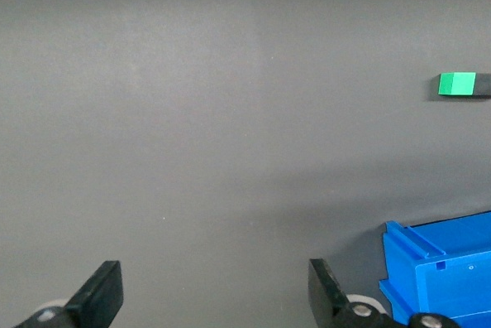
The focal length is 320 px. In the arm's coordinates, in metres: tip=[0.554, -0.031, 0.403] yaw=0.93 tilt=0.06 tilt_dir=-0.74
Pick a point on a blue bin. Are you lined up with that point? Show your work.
Blue bin: at (440, 263)
Spot straight below the gripper: (232, 161)
Error right in the picture ≈ 0.288 m
Error up in the picture ≈ -0.125 m
Picture right, in the arm's axes = (cos(yaw), sin(yaw)) = (cos(0.93), sin(0.93)) = (0.598, 0.802)
Picture up, in the arm's axes = (-sin(yaw), cos(yaw)) = (-0.802, 0.598)
Move = error right * picture right + error up * picture up = 0.288 * (0.598, 0.802) + (-0.125) * (-0.802, 0.598) = (0.272, 0.156) m
Goal = tip + move = (0.554, -0.031) + (0.272, 0.156) = (0.826, 0.125) m
Distance to move = sqrt(0.272^2 + 0.156^2) = 0.314 m
Lined up (within 0.02 m)? 0.314 >= 0.02, so no
